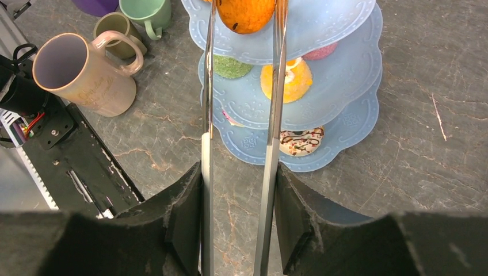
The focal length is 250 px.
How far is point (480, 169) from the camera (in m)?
0.32
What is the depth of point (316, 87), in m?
0.27
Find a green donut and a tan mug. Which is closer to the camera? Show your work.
Green donut: pixel (229, 68), depth: about 27.8 cm
Tan mug: pixel (70, 72), depth: about 37.7 cm
Compare the depths: 27.8 < 37.7
Closer: green donut
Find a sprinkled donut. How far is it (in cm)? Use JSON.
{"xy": [298, 142], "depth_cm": 32.6}
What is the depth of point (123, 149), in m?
0.41
